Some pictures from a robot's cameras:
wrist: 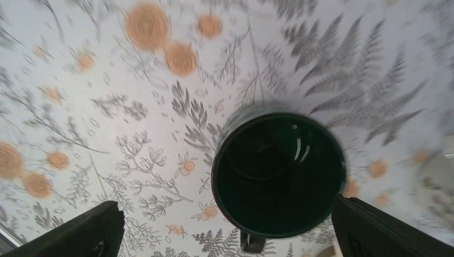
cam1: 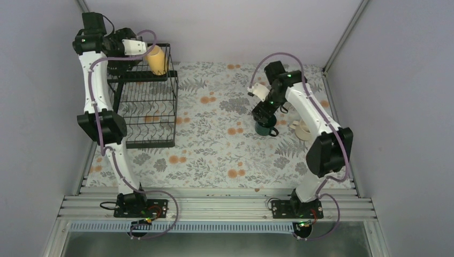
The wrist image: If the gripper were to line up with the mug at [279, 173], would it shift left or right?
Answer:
right
